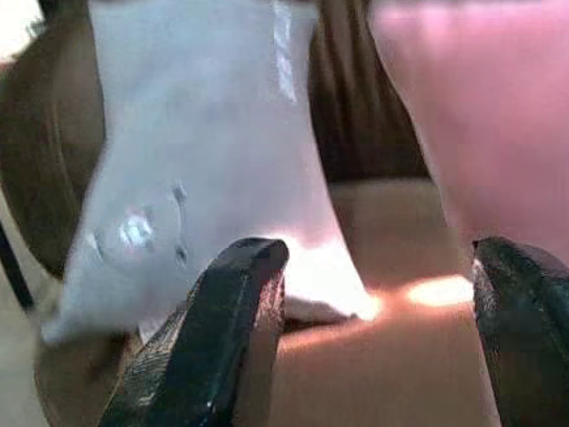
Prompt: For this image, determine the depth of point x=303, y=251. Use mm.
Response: It's 468 mm away.

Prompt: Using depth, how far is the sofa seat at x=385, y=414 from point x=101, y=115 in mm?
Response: 426 mm or so.

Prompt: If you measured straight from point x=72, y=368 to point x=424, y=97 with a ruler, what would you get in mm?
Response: They're about 433 mm apart.

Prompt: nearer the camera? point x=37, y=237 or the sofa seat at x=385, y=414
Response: The sofa seat at x=385, y=414 is nearer.

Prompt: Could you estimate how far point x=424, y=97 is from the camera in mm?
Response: 245 mm.

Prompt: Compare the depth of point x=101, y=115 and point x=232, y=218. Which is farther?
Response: Point x=101, y=115 lies farther out.

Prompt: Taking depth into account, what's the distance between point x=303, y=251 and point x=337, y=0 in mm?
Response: Somewhere around 464 mm.

